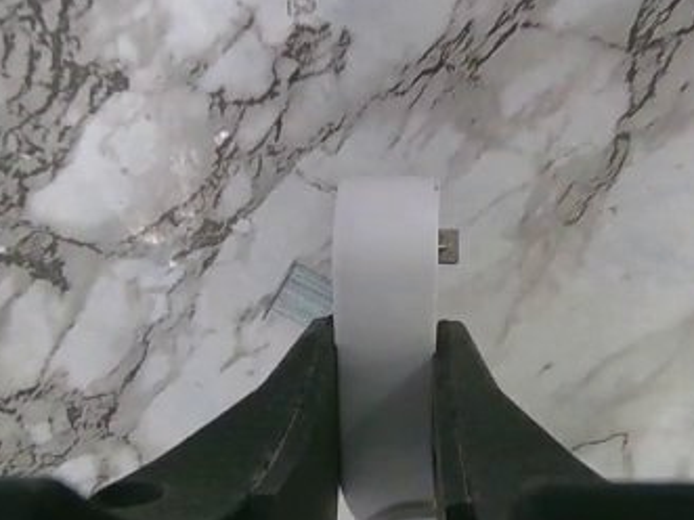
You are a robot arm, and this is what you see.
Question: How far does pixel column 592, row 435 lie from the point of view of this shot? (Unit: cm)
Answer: 17.7 cm

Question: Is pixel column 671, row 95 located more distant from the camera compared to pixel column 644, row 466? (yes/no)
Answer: No

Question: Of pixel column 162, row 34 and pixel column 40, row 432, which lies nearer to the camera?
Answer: Pixel column 162, row 34

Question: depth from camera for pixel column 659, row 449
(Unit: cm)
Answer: 17.8 cm

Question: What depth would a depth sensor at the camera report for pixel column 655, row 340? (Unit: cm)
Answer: 16.9 cm

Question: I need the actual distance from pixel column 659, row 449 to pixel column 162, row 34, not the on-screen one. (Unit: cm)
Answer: 13.5 cm

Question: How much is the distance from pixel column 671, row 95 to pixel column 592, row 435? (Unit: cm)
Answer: 7.5 cm

